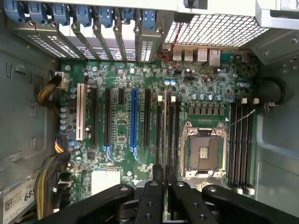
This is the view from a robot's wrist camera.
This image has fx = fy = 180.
Query: Depth of the sticker at (21, 198) from the viewer, in inches?
Result: 8.2 inches.
Query: What is the depth value of the surface at (79, 124), in inches?
Result: 10.8 inches.
Query: What is the distance between the camera and the surface at (51, 69), in inches?
Result: 10.7 inches.
Query: Camera-to-surface at (269, 75) range, in inches?
Result: 11.2 inches.
Query: the depth at the surface at (51, 98), in inches?
Result: 10.7 inches.
Query: What is the depth value of the surface at (167, 80), in inches?
Result: 11.3 inches.
Query: what is distance of the surface at (273, 90) to the camera
(Unit: inches)
Result: 10.7 inches.
